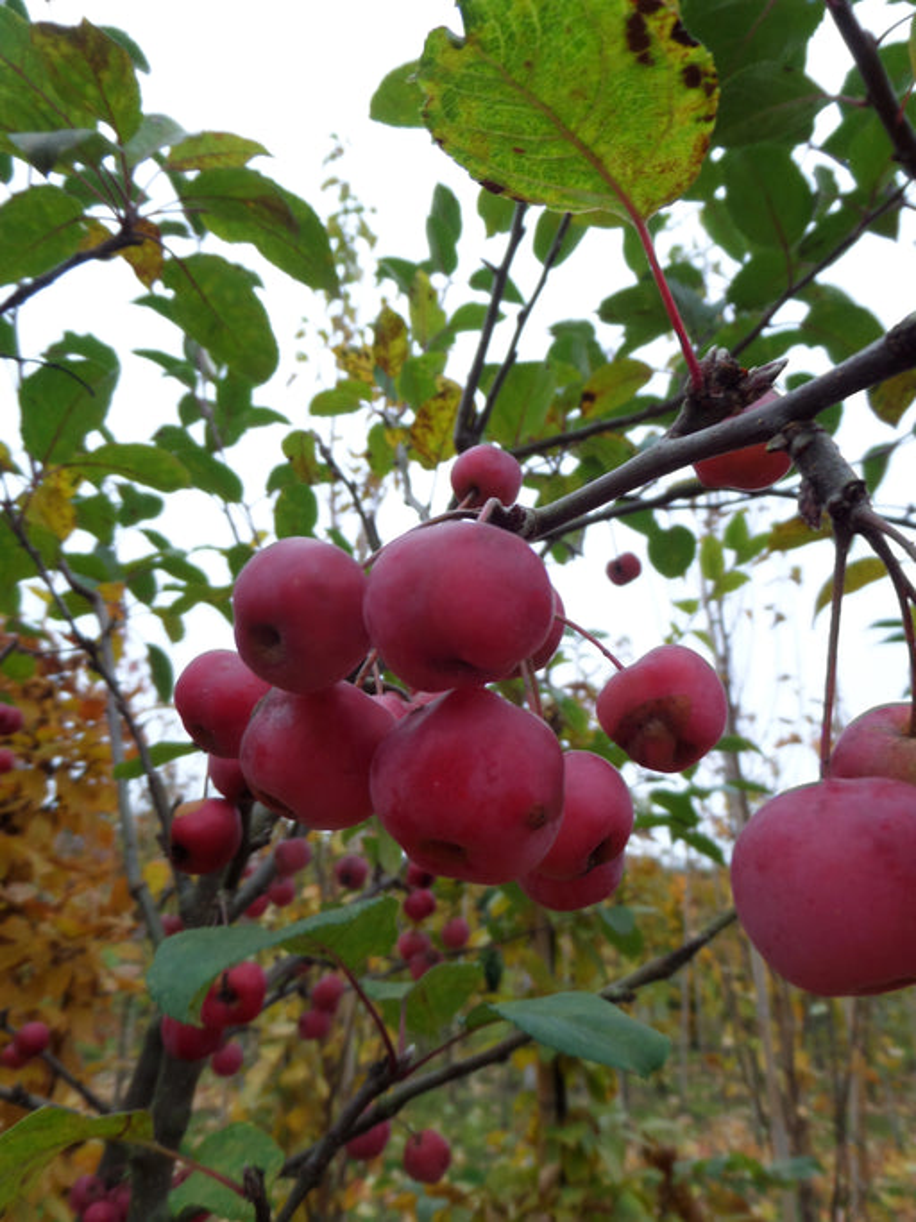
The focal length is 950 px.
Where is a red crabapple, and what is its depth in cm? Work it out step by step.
Location: (471, 786)
Edge pixels: (396, 723), (546, 850)
Span in pixels = √((546 − 396)² + (850 − 723)²) = 197 px
True span ≈ 3.5 cm
Depth = focal length × true span ÷ span in pixels = 950 × 3.5 ÷ 197 = 16.9 cm
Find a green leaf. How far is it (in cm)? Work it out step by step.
Location: (247, 941)
Edge pixels: (147, 979), (396, 916)
Span in pixels = √((396 − 147)² + (979 − 916)²) = 257 px
True span ≈ 5.7 cm
Depth = focal length × true span ÷ span in pixels = 950 × 5.7 ÷ 257 = 21.1 cm
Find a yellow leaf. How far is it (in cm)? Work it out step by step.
Location: (435, 424)
Edge pixels: (426, 469), (449, 378)
Span in pixels = √((449 − 426)² + (469 − 378)²) = 94 px
True span ≈ 3.9 cm
Depth = focal length × true span ÷ span in pixels = 950 × 3.9 ÷ 94 = 39.4 cm
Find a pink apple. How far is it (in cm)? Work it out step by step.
Location: (301, 614)
Edge pixels: (296, 535), (305, 691)
Span in pixels = √((305 − 296)² + (691 − 535)²) = 156 px
True span ≈ 2.9 cm
Depth = focal length × true span ÷ span in pixels = 950 × 2.9 ÷ 156 = 17.7 cm
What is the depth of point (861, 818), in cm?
15.2
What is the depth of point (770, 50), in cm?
30.6
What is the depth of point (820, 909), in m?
0.151
